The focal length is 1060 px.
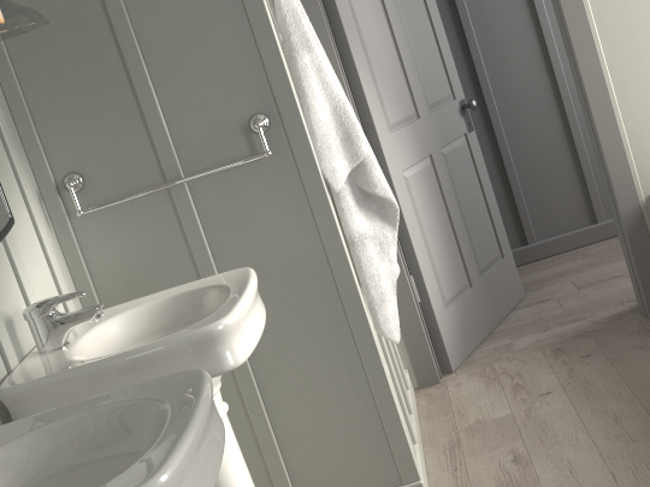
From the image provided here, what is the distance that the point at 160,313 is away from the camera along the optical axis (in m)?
2.71

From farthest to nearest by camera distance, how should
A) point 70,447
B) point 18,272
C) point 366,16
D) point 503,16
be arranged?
point 503,16, point 366,16, point 18,272, point 70,447

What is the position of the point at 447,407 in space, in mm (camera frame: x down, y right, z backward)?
(589, 441, -3855)

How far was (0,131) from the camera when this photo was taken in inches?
110

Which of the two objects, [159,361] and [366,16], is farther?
[366,16]

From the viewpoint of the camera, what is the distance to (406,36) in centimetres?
431

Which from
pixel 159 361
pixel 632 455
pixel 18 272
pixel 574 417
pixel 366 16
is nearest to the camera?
pixel 159 361

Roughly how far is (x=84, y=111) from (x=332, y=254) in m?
0.79

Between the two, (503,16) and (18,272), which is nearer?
(18,272)

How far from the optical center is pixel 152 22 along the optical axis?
2887 mm

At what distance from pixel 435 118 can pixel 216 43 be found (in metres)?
1.67

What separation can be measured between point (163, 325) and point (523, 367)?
1749 mm

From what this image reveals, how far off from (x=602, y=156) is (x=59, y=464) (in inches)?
104

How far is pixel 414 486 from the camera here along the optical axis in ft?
10.2

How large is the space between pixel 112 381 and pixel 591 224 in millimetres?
3566

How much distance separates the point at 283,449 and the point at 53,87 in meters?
1.22

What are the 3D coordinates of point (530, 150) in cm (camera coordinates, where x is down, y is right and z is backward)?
(-46, 102, -525)

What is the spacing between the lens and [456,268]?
4.33 metres

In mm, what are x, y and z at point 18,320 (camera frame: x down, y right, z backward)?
(182, -729, -2572)

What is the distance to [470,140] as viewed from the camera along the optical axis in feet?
15.2

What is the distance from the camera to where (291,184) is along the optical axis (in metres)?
2.97

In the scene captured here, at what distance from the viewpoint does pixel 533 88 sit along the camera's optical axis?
5187 mm

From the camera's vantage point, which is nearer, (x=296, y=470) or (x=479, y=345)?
(x=296, y=470)
